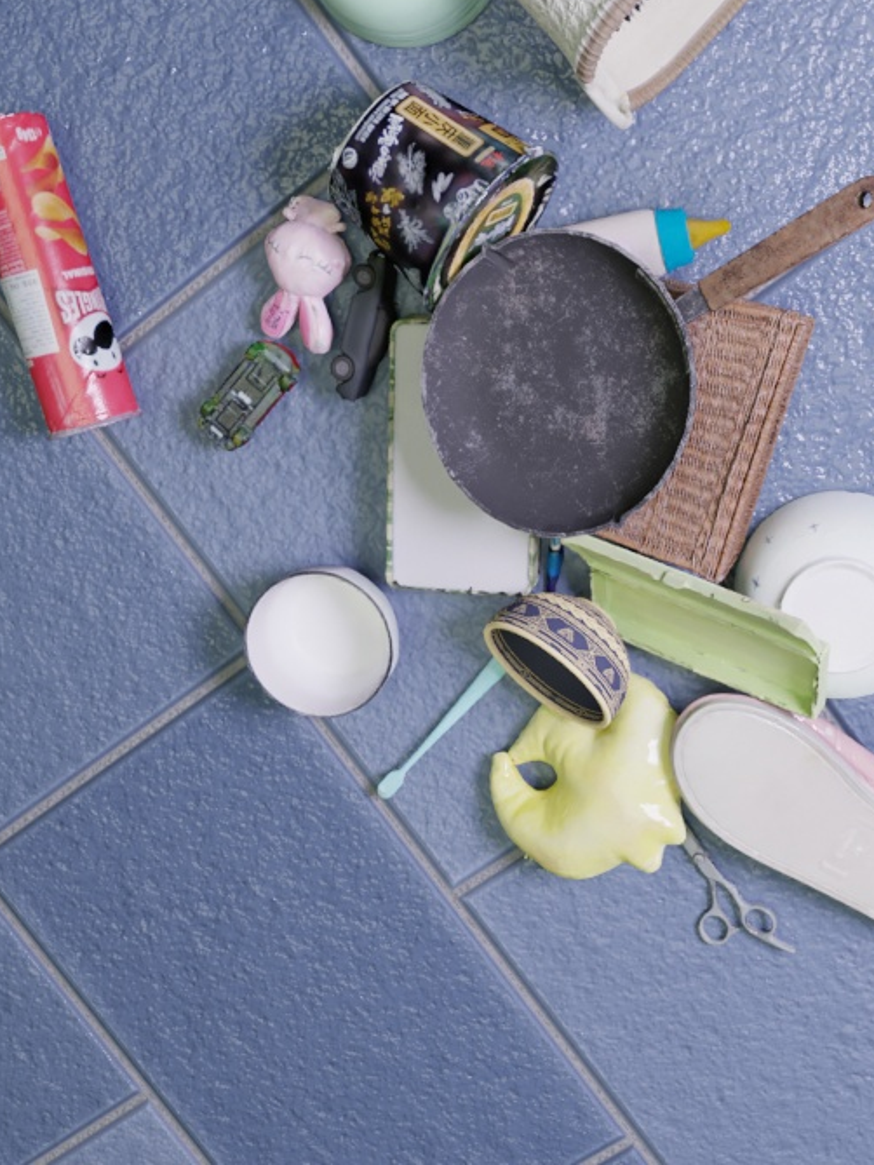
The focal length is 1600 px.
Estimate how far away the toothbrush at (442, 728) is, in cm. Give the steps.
Edges: (500, 664), (378, 796)
Real size across the line of sight ≈ 13.9 cm
Size in pixels = √((500 − 378)² + (796 − 664)²) = 180 px
Distance = focal length × real size ÷ size in pixels = 1600 × 13.9 ÷ 180 = 123.6 cm
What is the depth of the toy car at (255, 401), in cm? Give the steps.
Edges: (288, 347), (212, 438)
Real size across the line of sight ≈ 8.8 cm
Size in pixels = √((288 − 212)² + (438 − 347)²) = 119 px
Distance = focal length × real size ÷ size in pixels = 1600 × 8.8 ÷ 119 = 118.3 cm
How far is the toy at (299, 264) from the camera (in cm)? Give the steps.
Edges: (307, 194), (273, 340)
Real size across the line of sight ≈ 10.9 cm
Size in pixels = √((307 − 273)² + (340 − 194)²) = 150 px
Distance = focal length × real size ÷ size in pixels = 1600 × 10.9 ÷ 150 = 116.3 cm
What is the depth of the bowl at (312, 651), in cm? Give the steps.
Edges: (244, 639), (399, 639)
Real size across the line of sight ≈ 11.8 cm
Size in pixels = 399 − 244 = 155 px
Distance = focal length × real size ÷ size in pixels = 1600 × 11.8 ÷ 155 = 121.8 cm
